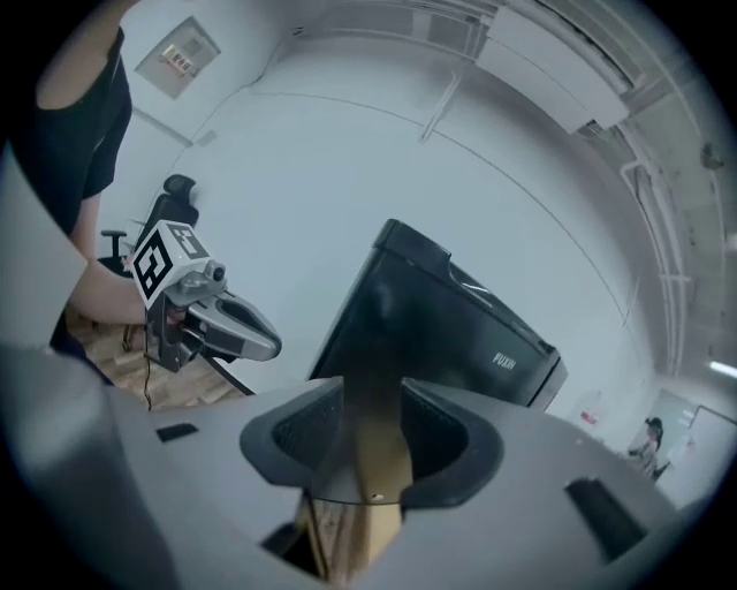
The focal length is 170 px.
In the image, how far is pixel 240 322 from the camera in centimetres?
15.6

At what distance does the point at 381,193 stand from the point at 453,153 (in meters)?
0.506

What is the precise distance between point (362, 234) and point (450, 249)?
46.2 centimetres

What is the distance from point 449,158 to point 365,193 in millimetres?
535

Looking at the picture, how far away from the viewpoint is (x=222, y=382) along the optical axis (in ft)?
2.351

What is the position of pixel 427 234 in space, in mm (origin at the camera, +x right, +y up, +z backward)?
(285, 305, -836)

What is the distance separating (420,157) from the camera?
80.2 cm

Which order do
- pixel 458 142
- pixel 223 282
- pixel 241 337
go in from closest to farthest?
pixel 241 337 < pixel 223 282 < pixel 458 142

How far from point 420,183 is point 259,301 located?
1.121 m

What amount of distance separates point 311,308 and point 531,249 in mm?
1309

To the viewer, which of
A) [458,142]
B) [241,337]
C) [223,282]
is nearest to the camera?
[241,337]

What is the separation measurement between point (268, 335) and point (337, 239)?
0.765 meters

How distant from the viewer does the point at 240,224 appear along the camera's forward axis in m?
0.902

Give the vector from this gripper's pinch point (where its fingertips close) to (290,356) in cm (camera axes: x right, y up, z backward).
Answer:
(-46.3, -30.9, -81.0)

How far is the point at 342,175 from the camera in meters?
0.838

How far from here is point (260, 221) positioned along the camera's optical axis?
89.1 centimetres

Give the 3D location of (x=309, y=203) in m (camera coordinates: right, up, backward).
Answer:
(-0.346, 0.500, -0.861)

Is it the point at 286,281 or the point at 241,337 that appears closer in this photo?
the point at 241,337

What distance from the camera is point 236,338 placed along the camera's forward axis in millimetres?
137

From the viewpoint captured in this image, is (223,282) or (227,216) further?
(227,216)

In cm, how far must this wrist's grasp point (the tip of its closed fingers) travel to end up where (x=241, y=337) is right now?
12.3

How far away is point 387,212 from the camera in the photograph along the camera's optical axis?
83.6cm

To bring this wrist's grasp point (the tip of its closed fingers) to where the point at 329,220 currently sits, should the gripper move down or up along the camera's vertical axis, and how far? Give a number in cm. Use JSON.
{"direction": "up", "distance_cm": 44.0}

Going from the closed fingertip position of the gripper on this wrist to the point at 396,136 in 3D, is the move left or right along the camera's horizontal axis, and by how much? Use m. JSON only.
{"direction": "right", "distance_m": 0.150}

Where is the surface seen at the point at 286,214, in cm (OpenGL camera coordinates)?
(-48.8, 45.0, -87.5)

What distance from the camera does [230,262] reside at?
0.921 m
